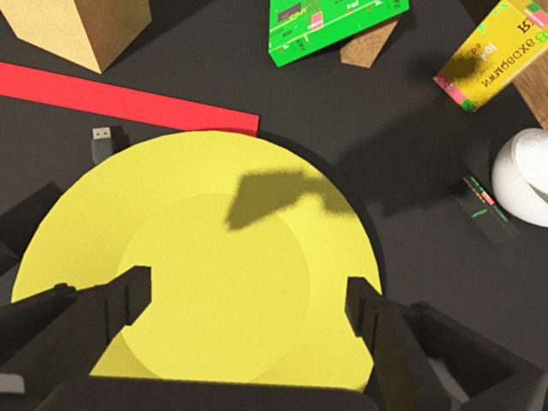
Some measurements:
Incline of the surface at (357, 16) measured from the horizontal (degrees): 90
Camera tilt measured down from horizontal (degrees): 63
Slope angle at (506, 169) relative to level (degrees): 82
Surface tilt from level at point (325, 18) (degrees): 41
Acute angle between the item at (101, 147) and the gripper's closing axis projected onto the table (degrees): 70
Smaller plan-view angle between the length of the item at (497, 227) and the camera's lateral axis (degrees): 57
